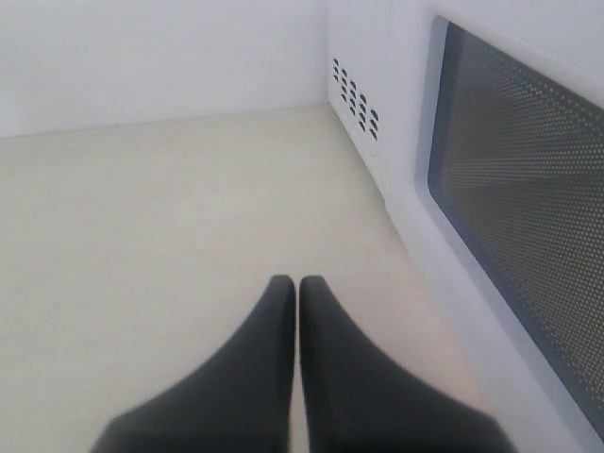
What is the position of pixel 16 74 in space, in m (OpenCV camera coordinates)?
(-0.351, -0.163, 0.582)

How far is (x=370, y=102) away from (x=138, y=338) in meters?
0.291

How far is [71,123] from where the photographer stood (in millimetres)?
628

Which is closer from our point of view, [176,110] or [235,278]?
[235,278]

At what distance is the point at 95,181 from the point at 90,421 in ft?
1.008

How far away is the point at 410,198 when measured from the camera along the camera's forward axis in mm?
395

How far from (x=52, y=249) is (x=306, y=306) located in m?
0.408

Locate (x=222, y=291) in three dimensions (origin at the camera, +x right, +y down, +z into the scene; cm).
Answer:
(-6.3, 6.9, 37.6)

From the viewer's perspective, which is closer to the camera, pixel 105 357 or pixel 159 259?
pixel 105 357

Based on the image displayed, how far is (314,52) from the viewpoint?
0.619m

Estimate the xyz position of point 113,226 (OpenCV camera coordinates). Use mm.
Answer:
(-182, 20, 457)

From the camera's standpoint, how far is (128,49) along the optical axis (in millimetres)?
583

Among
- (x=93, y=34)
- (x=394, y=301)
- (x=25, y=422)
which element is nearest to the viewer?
(x=25, y=422)

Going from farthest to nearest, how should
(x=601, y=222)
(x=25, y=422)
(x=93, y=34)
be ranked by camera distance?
(x=93, y=34) > (x=25, y=422) > (x=601, y=222)

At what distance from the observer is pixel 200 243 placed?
42.8 centimetres

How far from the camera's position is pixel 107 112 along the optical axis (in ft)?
2.059

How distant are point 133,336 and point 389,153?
254 mm

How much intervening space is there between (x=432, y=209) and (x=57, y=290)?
0.316 metres

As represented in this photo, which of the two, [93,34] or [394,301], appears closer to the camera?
[394,301]

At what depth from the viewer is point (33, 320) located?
360 mm

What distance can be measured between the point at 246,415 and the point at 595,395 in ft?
0.732

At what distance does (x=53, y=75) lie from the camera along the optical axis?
0.589 metres

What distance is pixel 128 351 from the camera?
33.1 cm
